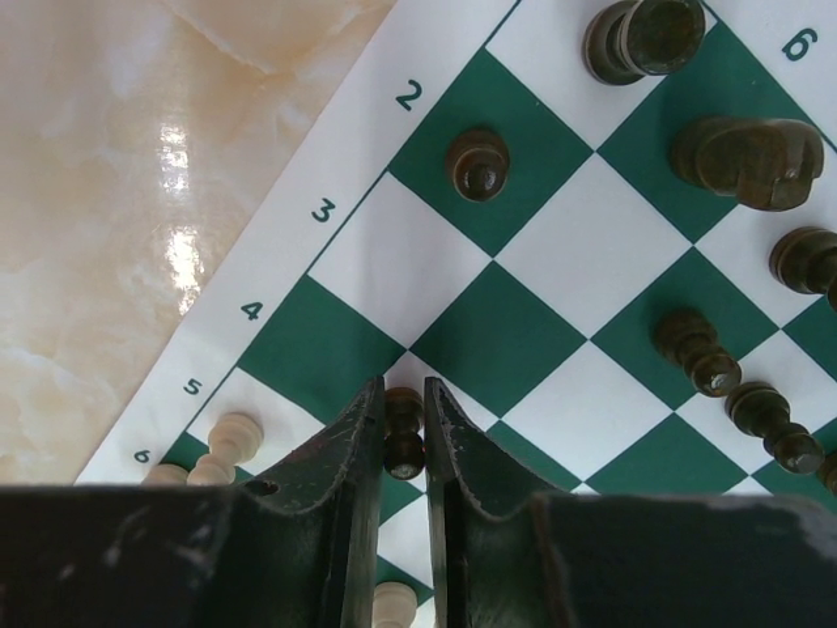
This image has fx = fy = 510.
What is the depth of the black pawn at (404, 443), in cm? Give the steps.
Physical size: about 2.8 cm
Edge pixels: (404, 387), (404, 479)
Size in the image = 479 - 387 = 92 px
Depth = focal length * physical size / size in the image = 510 * 2.8 / 92 = 15.5 cm
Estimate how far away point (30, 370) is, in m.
0.167
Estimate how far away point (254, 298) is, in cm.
15.0
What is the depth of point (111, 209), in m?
0.143
